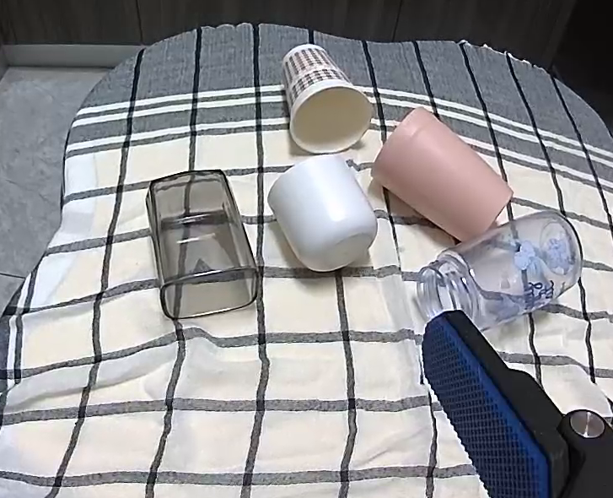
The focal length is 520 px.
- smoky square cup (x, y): column 201, row 242
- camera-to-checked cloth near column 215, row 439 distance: 31.5 centimetres.
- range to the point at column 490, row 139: 49.5 centimetres.
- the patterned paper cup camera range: 42.7 centimetres.
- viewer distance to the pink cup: 38.9 centimetres.
